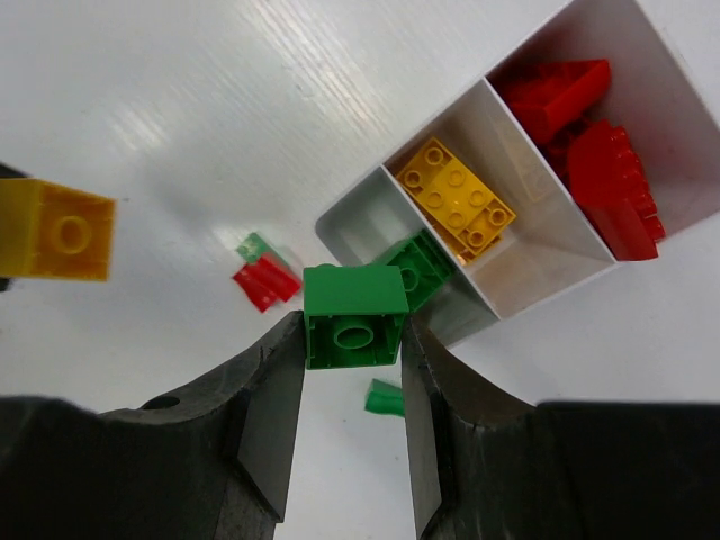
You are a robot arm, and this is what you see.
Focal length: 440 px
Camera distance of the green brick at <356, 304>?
13 centimeters
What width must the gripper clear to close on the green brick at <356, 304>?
3 centimeters
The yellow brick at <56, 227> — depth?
14 centimeters
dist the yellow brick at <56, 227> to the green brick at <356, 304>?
10 centimeters
